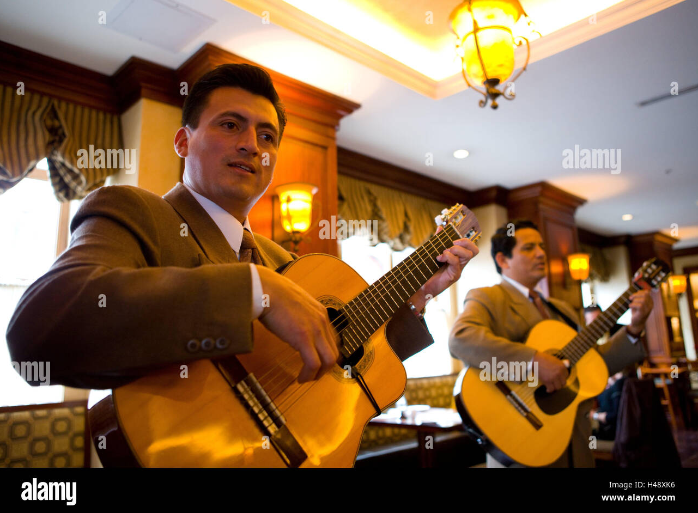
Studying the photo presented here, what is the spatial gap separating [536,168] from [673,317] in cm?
709

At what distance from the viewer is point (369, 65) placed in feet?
11.8

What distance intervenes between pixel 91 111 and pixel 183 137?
296 cm

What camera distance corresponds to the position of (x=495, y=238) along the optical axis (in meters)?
2.99

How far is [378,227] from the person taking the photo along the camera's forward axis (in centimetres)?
563

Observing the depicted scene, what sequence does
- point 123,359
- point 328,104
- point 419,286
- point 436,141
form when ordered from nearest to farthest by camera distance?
point 123,359 → point 419,286 → point 328,104 → point 436,141

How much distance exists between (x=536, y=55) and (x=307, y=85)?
181 centimetres

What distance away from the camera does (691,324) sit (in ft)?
36.4

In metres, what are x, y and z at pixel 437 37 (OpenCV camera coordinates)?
(0.71, -1.77, 3.76)

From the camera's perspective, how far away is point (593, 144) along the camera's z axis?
5.24 metres

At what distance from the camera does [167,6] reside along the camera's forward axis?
2.84 m

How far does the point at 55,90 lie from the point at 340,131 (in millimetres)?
2520

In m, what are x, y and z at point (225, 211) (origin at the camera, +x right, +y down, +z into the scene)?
(-0.30, -0.11, 1.13)

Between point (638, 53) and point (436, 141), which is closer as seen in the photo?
point (638, 53)

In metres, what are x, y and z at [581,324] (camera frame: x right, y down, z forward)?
(1.38, 0.40, 2.78)

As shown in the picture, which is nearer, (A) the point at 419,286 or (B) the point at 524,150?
(A) the point at 419,286

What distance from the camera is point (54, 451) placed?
313cm

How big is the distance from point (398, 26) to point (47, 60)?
2616 millimetres

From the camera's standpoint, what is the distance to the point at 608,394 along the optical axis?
450cm

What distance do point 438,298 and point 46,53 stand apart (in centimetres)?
511

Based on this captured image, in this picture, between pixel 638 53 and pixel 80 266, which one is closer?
pixel 80 266

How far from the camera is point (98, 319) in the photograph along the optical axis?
0.67 meters

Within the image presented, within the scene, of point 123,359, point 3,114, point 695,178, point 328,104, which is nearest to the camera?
point 123,359
